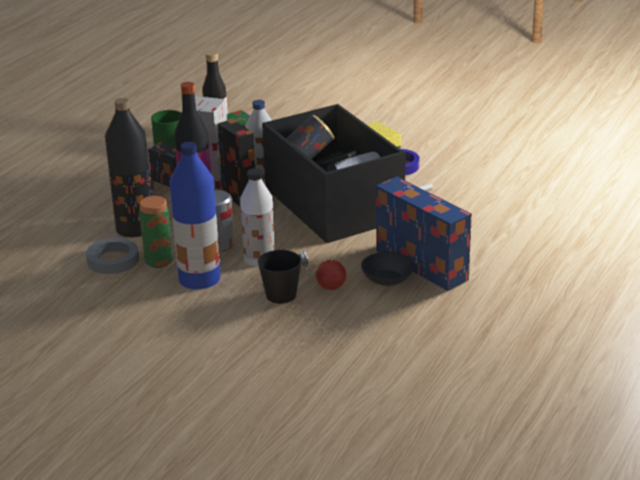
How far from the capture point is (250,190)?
2694 millimetres

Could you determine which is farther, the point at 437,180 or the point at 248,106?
the point at 248,106

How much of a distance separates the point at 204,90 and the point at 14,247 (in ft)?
2.15

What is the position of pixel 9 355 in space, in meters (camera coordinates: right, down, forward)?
(-0.598, 0.222, 2.506)

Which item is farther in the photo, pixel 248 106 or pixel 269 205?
pixel 248 106

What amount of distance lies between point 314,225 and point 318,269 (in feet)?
0.77

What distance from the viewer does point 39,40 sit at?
390.8 centimetres

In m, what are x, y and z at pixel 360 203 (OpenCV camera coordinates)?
(0.088, -0.080, 2.837)

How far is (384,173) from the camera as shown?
283.2 cm

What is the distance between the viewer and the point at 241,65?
12.165 feet

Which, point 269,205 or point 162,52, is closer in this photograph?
point 269,205

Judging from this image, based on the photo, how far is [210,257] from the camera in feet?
8.75

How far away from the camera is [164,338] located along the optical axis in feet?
8.34

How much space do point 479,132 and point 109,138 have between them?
3.290 ft

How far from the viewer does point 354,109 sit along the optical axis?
3435mm

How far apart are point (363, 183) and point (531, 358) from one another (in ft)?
1.91

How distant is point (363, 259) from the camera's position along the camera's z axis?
2.72 metres
